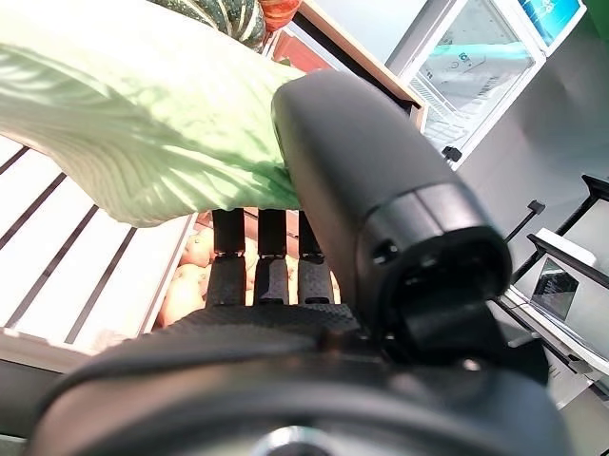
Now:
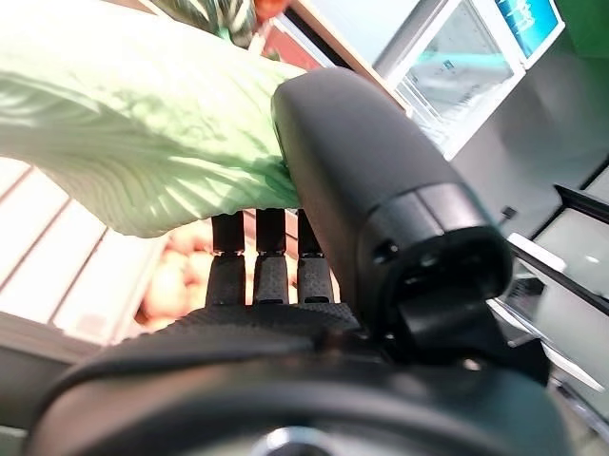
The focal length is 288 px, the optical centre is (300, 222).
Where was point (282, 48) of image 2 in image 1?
[292, 54]
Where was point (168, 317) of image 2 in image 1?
hidden
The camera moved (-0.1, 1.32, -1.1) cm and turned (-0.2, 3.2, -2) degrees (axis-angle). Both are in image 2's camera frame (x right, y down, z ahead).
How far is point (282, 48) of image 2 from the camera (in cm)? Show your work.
In image 1: (292, 54)
Lens distortion: small
With the camera's turn undone = (292, 54) rotated by (0.2, -3.2, 2) degrees = (282, 52)
Disparity in y = 52 − 48 = 4 px, too small to triangulate
Depth ≈ 76.3 cm
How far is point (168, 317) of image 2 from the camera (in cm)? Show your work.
In image 1: hidden, so can't triangulate
Depth ≈ 43.9 cm
